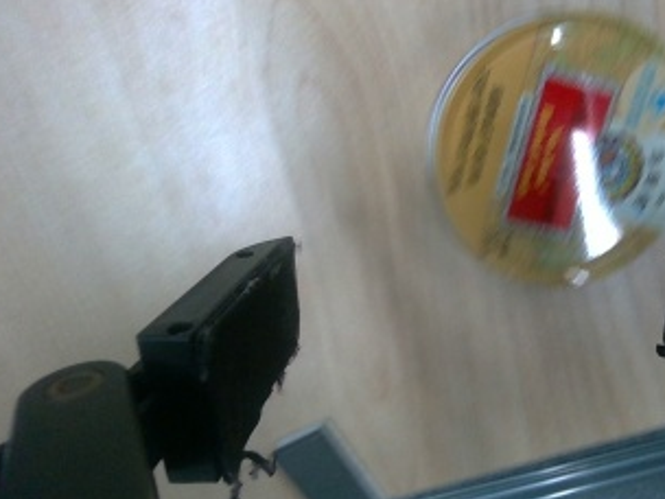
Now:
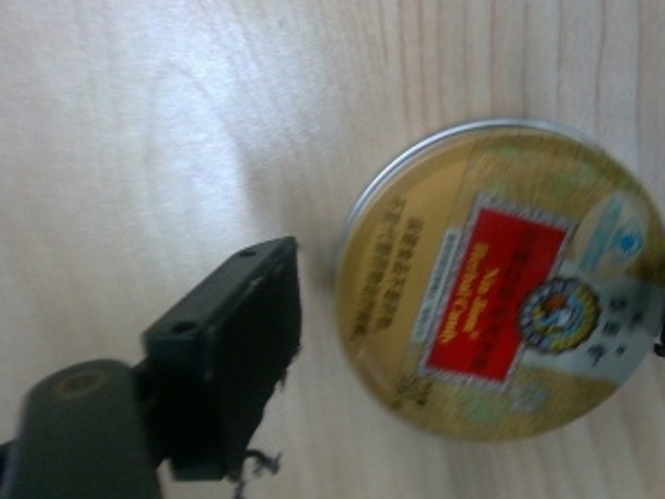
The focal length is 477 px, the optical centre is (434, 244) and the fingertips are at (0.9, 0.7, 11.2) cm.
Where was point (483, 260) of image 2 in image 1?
[550, 121]
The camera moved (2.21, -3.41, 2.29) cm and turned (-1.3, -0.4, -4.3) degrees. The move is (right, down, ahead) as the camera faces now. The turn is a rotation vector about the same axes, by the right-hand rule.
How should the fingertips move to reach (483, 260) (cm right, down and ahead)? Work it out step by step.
Same point in image 1: (550, 121)
Lens distortion: small
With the camera's turn undone = (550, 121) rotated by (1.3, 0.4, 4.3) degrees = (564, 118)
Shift in y = 118 − 260 = -142 px
Pixels from centre = 118 − 244 = -126 px
Depth = (focal length × move down − pixels from centre × move ahead) / shift = (477 × (-3.41) − (-126) × 2.29) / (-142) = (-1626.57 − (-288.54)) / (-142) = -1338.03 / (-142) = 9.4 cm
Right of the camera = (x − centre x) × depth / focal length = (483 − 434) × 9.4 / 477 = 1.0 cm
Down from the camera = (y − centre y) × depth / focal length = (260 − 244) × 9.4 / 477 = 0.3 cm
Offset = (right, down, depth) − fingertips = (1.0, 0.3, 9.4) − (0.9, 0.7, 11.2) = (0.1, -0.4, -1.8) cm
Between the fingers? yes
